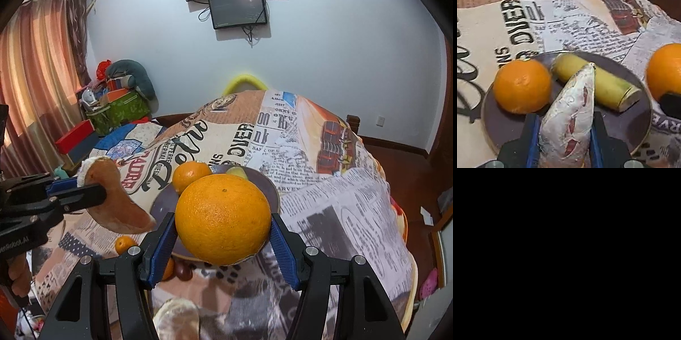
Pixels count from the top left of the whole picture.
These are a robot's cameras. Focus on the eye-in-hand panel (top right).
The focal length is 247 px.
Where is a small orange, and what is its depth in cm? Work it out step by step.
Location: (522, 86)
Endpoints: (492, 86), (552, 86)
Size in the image = 552 − 492 = 60 px
Actual size ≈ 6.6 cm
Distance from the camera = focal length × actual size / size in the image = 247 × 6.6 / 60 = 27.2 cm
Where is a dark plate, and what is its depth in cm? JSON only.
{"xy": [501, 132], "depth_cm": 24.6}
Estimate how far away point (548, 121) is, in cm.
10.2
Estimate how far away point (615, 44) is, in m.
0.41
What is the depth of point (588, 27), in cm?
44.2
